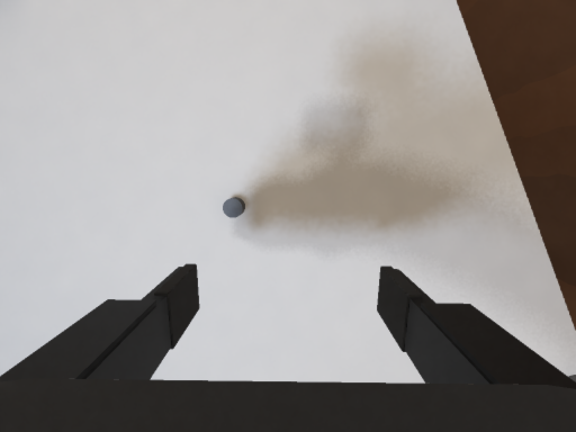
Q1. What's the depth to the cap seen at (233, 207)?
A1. 21.4 centimeters

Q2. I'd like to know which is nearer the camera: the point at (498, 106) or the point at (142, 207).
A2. The point at (142, 207)

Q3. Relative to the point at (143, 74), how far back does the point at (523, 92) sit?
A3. 23.6 centimeters

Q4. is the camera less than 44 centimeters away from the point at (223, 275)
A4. Yep

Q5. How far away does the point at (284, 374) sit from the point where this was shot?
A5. 25.3 centimeters

